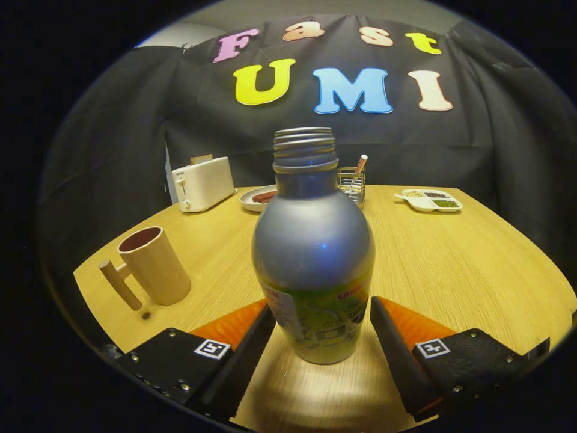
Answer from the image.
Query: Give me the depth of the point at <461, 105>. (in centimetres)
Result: 42.0cm
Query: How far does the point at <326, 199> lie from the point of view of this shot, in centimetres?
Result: 8.2cm
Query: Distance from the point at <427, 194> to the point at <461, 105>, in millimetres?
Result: 541mm
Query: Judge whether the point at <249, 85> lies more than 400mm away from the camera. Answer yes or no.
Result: yes
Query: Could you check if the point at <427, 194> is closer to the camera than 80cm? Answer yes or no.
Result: yes
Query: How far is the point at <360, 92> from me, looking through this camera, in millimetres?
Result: 592mm
